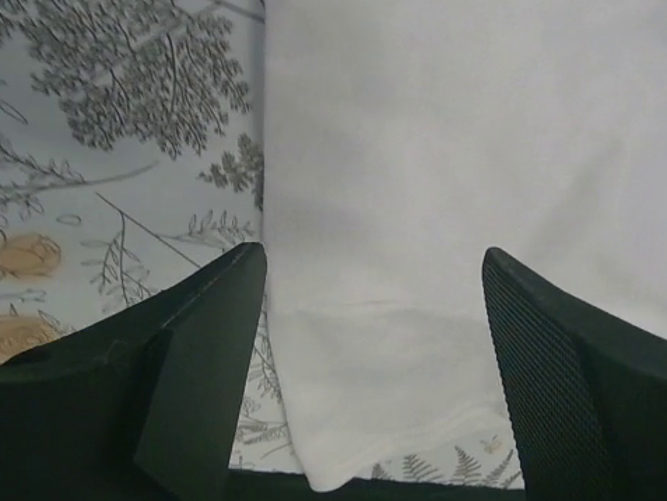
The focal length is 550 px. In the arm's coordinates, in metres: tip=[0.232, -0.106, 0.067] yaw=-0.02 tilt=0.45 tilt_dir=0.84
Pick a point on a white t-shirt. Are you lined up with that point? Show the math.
White t-shirt: at (587, 91)
Going straight down, the gripper lands at: (325, 169)
Error right in the picture ≈ 0.101 m
Error up in the picture ≈ 0.019 m
Picture right, in the arm's axes = (cos(yaw), sin(yaw)) = (cos(-0.02), sin(-0.02)) = (1.000, -0.020)
Picture up, in the arm's axes = (-sin(yaw), cos(yaw)) = (0.020, 1.000)
Move = error right × picture right + error up × picture up = 0.101 × (1.000, -0.020) + 0.019 × (0.020, 1.000) = (0.101, 0.017) m
New position = tip + move = (0.232, -0.106) + (0.101, 0.017) = (0.333, -0.089) m
Length of the move = √(0.101² + 0.017²) = 0.102 m
Lined up (within 0.02 m)? 0.102 ≥ 0.02, so no
